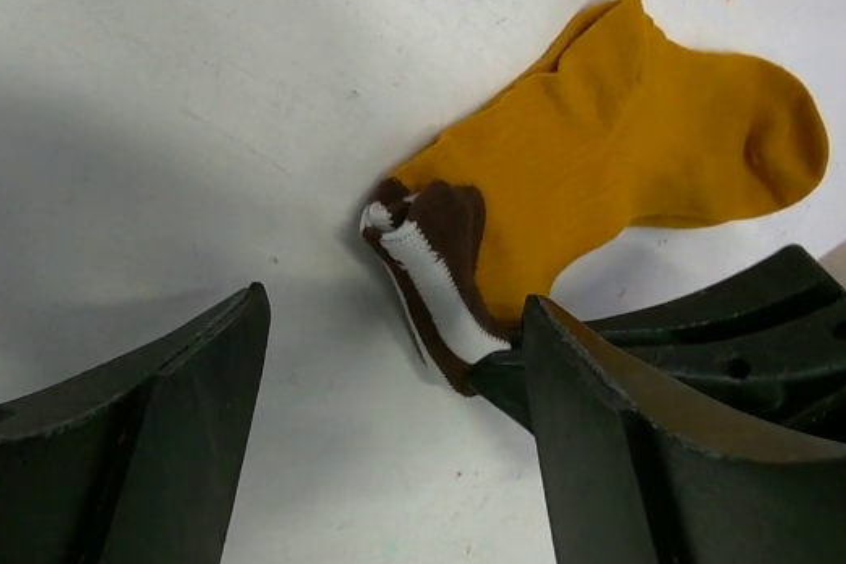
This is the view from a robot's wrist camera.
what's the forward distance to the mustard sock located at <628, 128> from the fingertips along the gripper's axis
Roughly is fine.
Approximately 4 inches
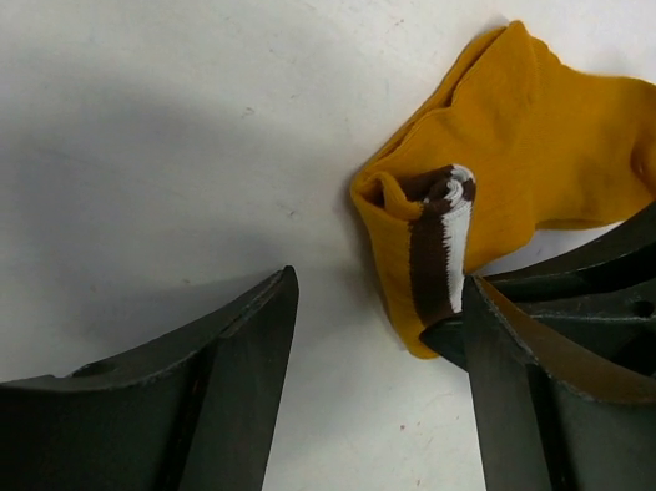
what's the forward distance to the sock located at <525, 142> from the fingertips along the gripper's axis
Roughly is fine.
Approximately 3 inches
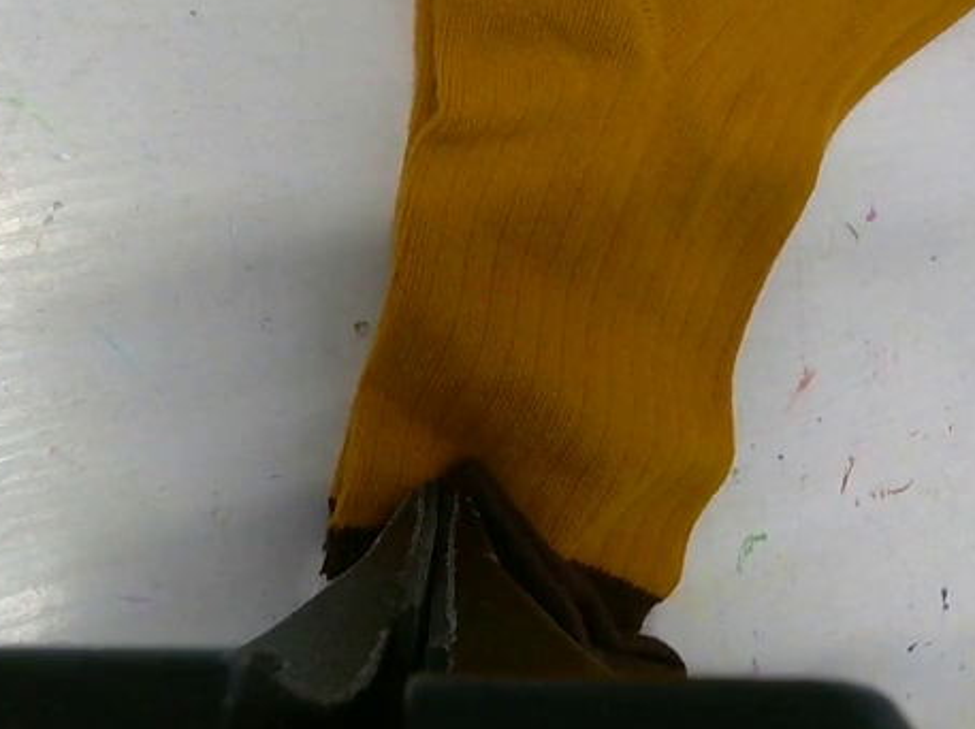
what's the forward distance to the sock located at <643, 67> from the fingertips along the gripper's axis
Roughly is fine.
Approximately 3 inches
